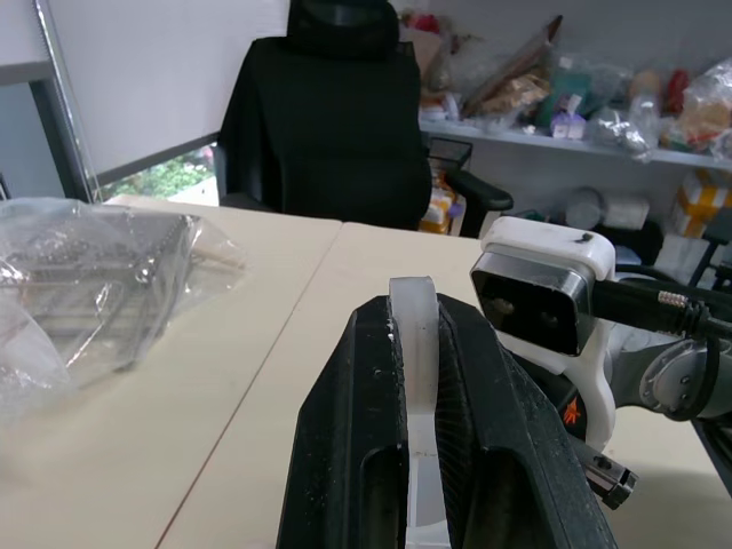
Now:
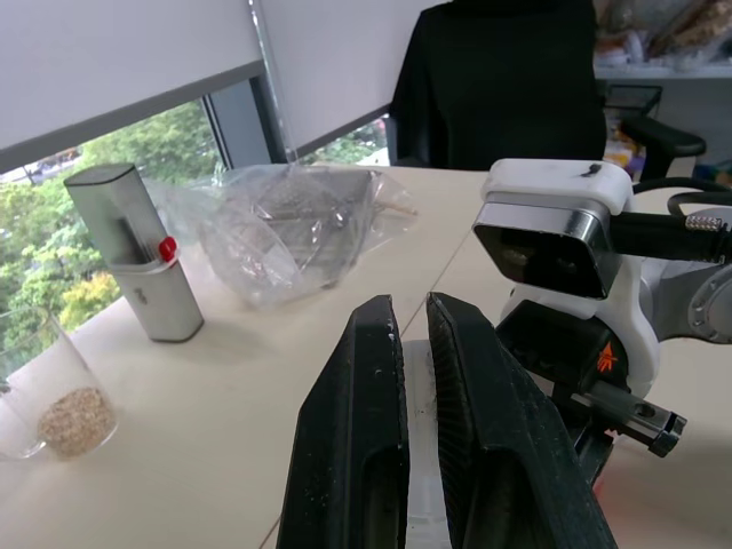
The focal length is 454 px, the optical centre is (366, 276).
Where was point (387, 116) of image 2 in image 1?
[215, 144]
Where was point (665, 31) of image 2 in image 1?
[474, 97]
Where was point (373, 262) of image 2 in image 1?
[187, 331]
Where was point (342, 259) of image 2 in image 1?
[144, 327]
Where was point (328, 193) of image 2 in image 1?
[124, 245]
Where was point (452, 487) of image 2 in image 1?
on the gripper
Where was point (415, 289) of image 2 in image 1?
[242, 366]
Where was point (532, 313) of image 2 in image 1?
moved
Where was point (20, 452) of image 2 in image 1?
out of view
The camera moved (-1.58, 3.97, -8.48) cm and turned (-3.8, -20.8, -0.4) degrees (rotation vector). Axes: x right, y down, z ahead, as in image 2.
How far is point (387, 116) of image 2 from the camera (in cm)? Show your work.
Same point in image 1: (215, 144)
Lens distortion: small
Without the rotation = (215, 144) rotated by (3.8, 20.8, 0.4) degrees = (385, 118)
Shift in x = 385 − 387 = -2 px, too small to triangulate
Estimated depth ≈ 137.1 cm
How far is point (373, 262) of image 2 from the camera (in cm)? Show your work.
Same point in image 1: (187, 331)
Lens distortion: small
Without the rotation = (187, 331) rotated by (3.8, 20.8, 0.4) degrees = (361, 297)
Shift in y = 297 − 262 = 35 px
Pixels from centre = 297 − 276 = 21 px
Depth = (focal length × move down − pixels from centre × move ahead) / shift = (454 × 3.97 − 21 × (-8.48)) / 35 = (1802.38 − (-178.08)) / 35 = 1980.46 / 35 = 56.6 cm
